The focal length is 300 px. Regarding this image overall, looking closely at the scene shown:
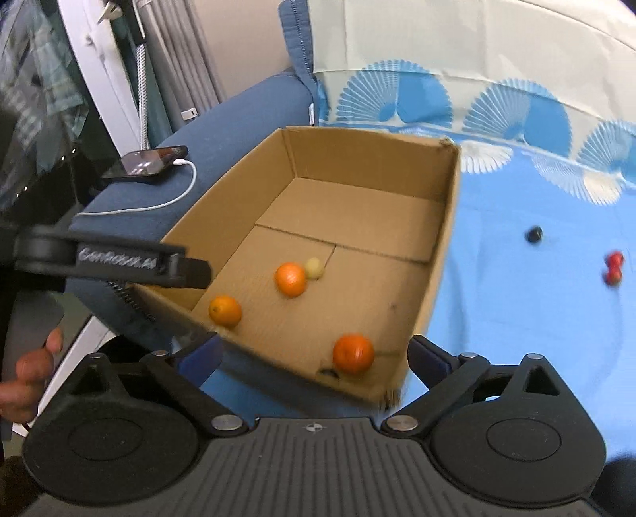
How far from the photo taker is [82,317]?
92.7 centimetres

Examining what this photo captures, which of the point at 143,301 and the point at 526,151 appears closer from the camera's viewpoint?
the point at 143,301

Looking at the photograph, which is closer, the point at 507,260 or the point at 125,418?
the point at 125,418

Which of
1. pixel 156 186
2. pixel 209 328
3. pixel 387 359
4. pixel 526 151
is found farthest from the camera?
pixel 526 151

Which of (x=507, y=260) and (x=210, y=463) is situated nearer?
(x=210, y=463)

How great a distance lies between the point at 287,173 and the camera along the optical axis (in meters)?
0.502

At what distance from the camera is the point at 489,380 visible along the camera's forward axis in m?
0.077

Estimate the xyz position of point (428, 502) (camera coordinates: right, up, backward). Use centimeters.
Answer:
(1.8, -3.8, -3.4)

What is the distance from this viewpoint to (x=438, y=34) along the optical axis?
44.8 centimetres

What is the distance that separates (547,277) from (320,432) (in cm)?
42.6

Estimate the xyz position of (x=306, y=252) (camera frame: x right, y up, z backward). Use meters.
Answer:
(-0.012, 0.019, -0.404)

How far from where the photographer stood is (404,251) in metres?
0.371

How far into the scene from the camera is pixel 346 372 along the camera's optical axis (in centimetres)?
26.7

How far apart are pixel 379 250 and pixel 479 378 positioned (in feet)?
1.033

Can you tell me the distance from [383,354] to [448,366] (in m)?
0.201

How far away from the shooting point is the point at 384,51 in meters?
0.520

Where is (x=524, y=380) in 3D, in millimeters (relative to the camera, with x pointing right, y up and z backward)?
(60, -33, -66)

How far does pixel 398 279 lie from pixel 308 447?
0.313 metres

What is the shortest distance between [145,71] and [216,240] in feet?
2.062

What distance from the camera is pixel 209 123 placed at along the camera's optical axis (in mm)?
481

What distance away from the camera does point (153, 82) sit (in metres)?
0.660

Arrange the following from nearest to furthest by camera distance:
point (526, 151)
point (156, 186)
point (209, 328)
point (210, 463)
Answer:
point (210, 463) < point (209, 328) < point (156, 186) < point (526, 151)

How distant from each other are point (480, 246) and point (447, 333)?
0.516 feet
